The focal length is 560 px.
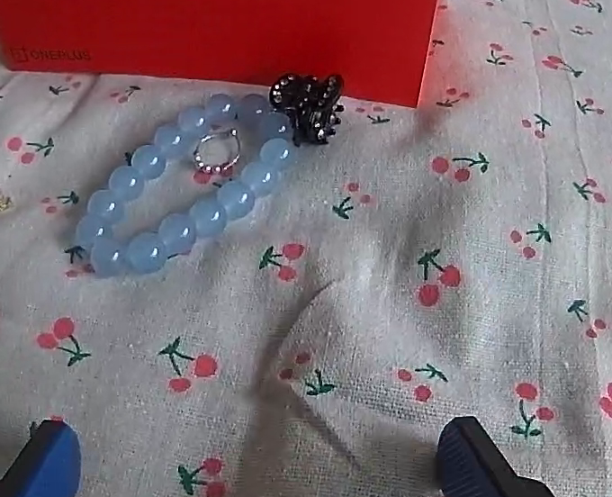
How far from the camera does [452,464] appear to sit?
10.5 centimetres

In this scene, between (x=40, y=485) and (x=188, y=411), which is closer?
(x=40, y=485)

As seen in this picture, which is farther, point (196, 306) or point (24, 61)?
point (24, 61)

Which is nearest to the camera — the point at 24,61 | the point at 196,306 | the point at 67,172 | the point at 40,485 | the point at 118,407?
the point at 40,485

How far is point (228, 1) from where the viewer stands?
175 millimetres

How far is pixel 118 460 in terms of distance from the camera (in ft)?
0.388

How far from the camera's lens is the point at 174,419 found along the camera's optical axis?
0.415ft

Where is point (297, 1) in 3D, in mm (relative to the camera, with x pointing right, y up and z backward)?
(-2, 82, -171)

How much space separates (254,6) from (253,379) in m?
0.121

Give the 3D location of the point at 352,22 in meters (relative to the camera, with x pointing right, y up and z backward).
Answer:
(0.016, 0.075, -0.174)

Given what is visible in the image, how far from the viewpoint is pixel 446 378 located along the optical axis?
0.434 feet

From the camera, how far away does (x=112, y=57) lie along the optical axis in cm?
20.1

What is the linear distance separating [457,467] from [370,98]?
0.139m

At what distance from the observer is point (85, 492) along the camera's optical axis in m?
0.112

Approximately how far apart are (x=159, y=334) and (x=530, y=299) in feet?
0.342

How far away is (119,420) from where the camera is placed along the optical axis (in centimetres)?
12.5

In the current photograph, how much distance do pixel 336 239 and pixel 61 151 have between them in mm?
105
